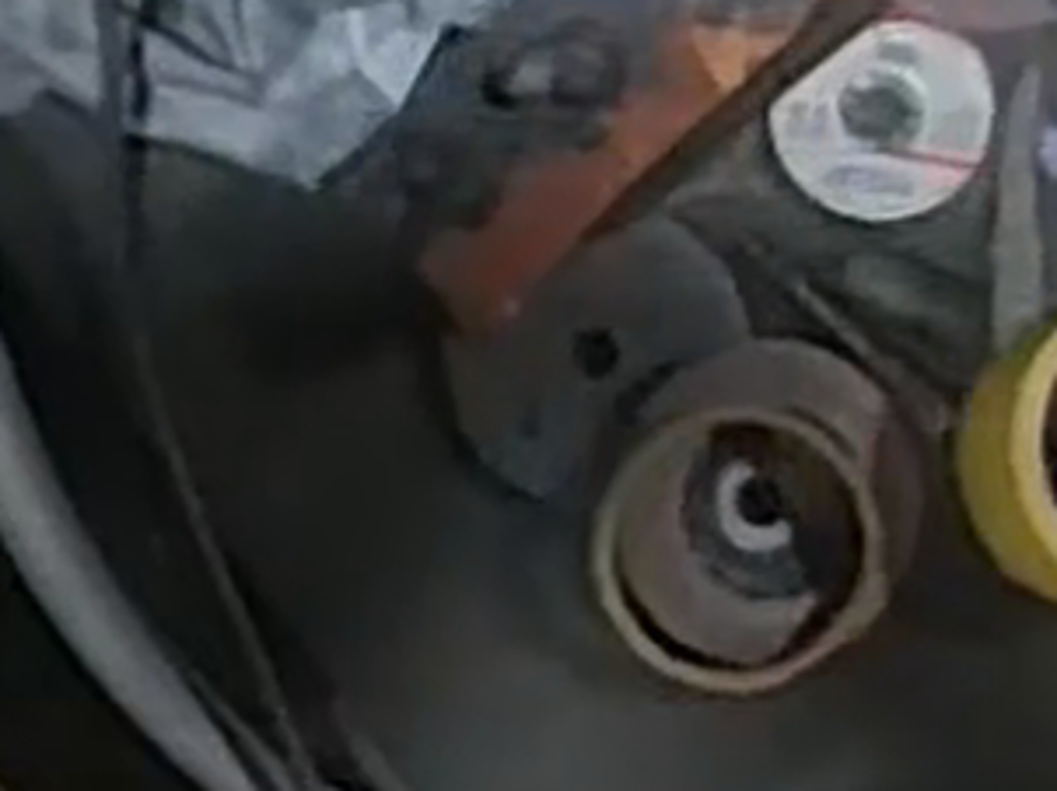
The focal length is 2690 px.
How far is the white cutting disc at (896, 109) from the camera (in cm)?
80.2
